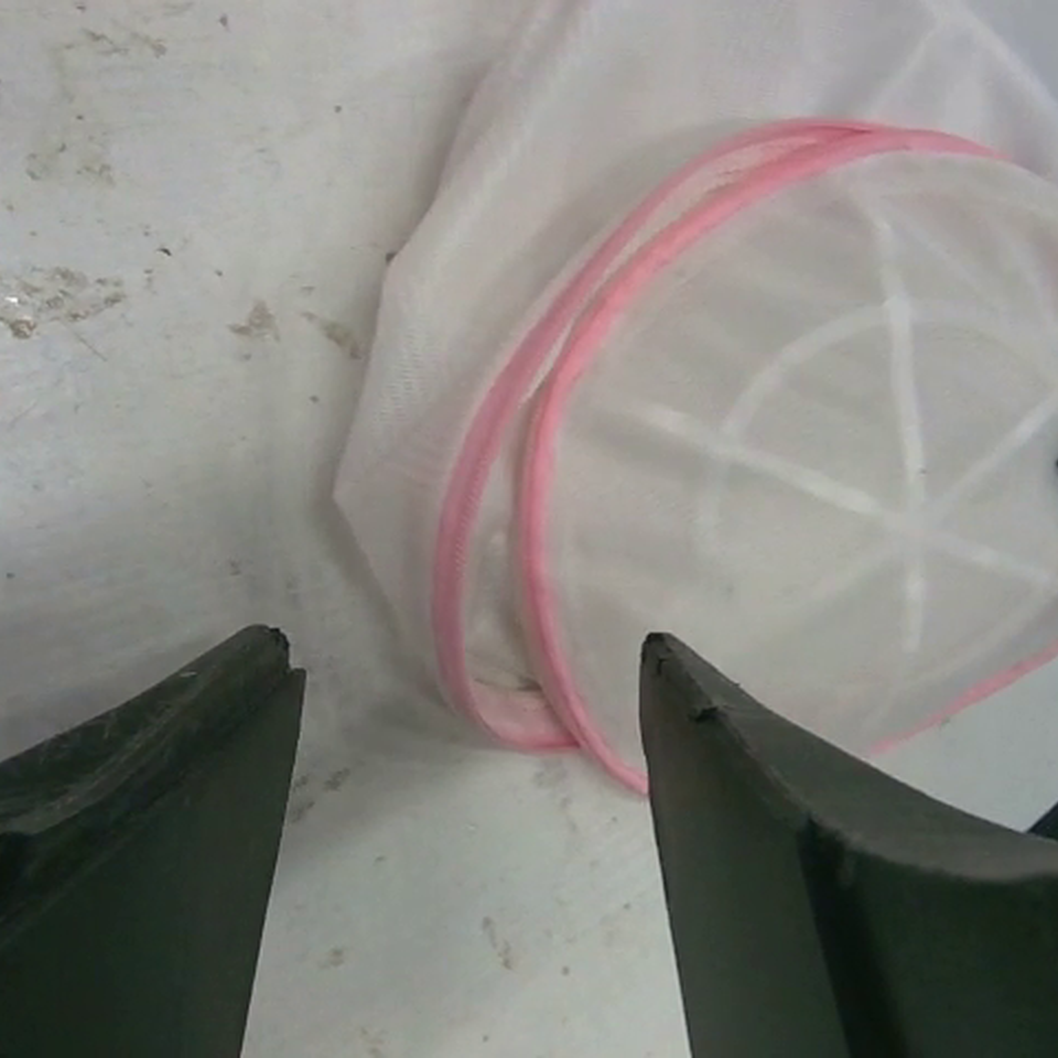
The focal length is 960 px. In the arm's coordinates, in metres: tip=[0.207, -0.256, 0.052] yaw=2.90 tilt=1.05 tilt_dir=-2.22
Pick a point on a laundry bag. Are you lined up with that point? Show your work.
Laundry bag: pixel (776, 303)
Spot straight below the gripper: (341, 634)
Error right in the image: about 0.067 m
Error up in the image: about 0.065 m
Image right, in the arm's axes = (cos(yaw), sin(yaw)) = (cos(2.90), sin(2.90)) = (-0.971, 0.239)
Image up, in the arm's axes = (-sin(yaw), cos(yaw)) = (-0.239, -0.971)
Move = error right * image right + error up * image up = 0.067 * (-0.971, 0.239) + 0.065 * (-0.239, -0.971) = (-0.081, -0.047) m
Goal = tip + move = (0.207, -0.256) + (-0.081, -0.047) = (0.126, -0.303) m
Distance to move = sqrt((-0.081)^2 + (-0.047)^2) = 0.094 m
Lined up (within 0.02 m)? 0.094 >= 0.02, so no
